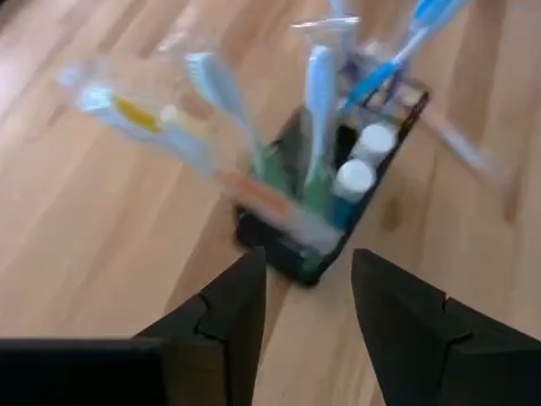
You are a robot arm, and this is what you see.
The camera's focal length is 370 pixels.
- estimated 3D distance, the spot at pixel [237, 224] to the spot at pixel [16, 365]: 268 millimetres
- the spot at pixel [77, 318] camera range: 292 millimetres
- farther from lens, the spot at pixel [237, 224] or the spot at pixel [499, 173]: the spot at pixel [499, 173]
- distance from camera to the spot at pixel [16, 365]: 35 millimetres
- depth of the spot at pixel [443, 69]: 405 millimetres
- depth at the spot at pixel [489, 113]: 385 millimetres
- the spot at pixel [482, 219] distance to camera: 338 millimetres
